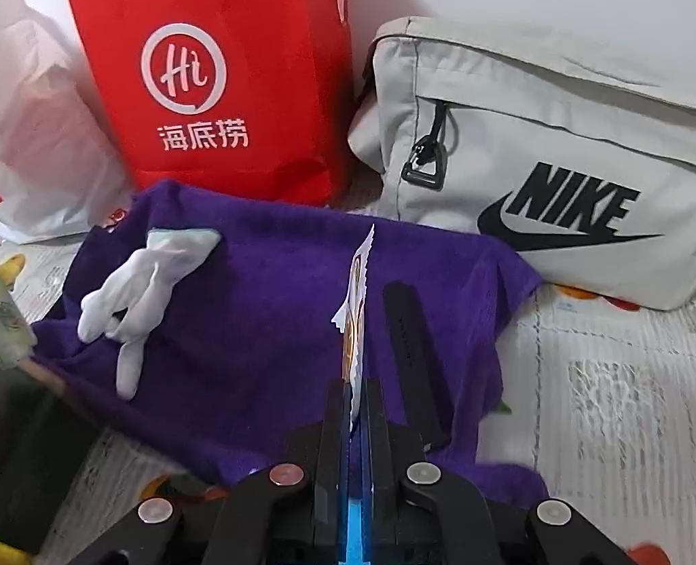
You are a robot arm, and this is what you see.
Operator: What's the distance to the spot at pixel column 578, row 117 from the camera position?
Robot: Approximately 23.9cm.
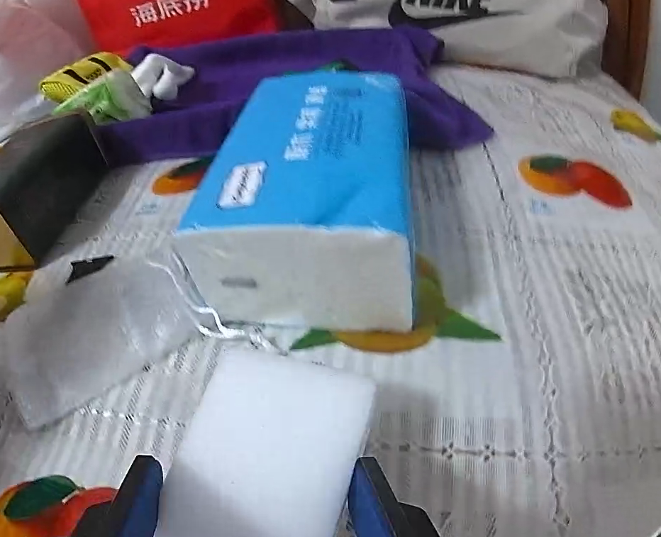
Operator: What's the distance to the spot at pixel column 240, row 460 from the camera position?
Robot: Approximately 10.6cm.
